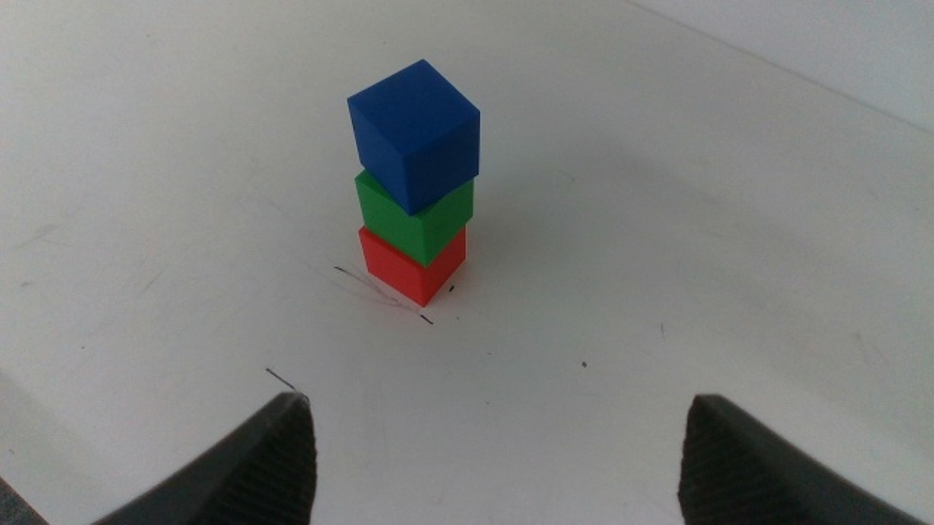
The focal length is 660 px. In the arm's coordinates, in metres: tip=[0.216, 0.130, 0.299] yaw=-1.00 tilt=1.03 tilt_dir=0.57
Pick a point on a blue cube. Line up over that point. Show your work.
Blue cube: pixel (416, 131)
Going straight down, the gripper lands: below the image
Gap right in the image ≈ -0.032 m
Gap up in the image ≈ 0.208 m
Image right, in the arm's axes = (cos(yaw), sin(yaw)) = (cos(-1.00), sin(-1.00)) = (0.540, -0.841)
Image up, in the arm's axes = (-sin(yaw), cos(yaw)) = (0.841, 0.540)
Move = gap right * image right + gap up * image up = -0.032 * (0.540, -0.841) + 0.208 * (0.841, 0.540) = (0.158, 0.139) m
New position = tip + move = (0.216, 0.130) + (0.158, 0.139) = (0.374, 0.269) m
Length of the move = sqrt(0.158^2 + 0.139^2) = 0.210 m
Lined up already (within 0.02 m)? 0.210 >= 0.02, so no
